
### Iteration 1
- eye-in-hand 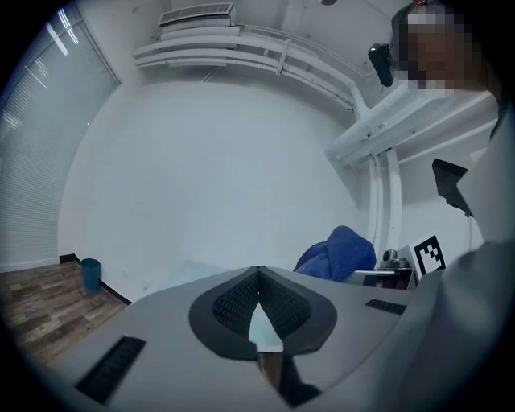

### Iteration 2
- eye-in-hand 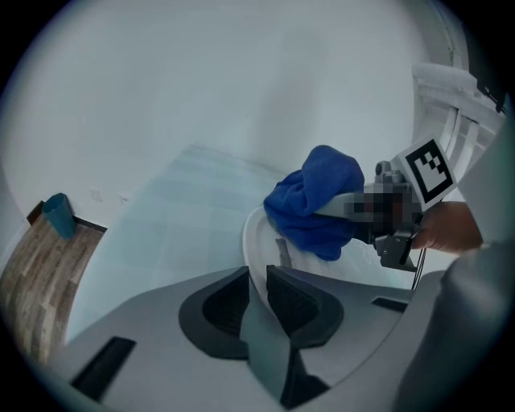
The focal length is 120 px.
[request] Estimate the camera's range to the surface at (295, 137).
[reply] 451mm
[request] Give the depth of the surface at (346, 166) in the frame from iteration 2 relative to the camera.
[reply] 120mm
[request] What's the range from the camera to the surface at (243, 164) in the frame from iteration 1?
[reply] 940mm
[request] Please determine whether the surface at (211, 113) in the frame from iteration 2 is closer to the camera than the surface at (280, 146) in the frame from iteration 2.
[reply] yep
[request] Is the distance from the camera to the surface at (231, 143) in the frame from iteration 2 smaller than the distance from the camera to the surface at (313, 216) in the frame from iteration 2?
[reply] nope
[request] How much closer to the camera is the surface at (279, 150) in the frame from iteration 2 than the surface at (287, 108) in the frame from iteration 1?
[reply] 618mm
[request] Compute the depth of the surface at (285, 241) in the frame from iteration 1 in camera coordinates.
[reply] 922mm
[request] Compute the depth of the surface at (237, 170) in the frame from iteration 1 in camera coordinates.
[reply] 927mm
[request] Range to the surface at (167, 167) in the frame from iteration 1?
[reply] 842mm
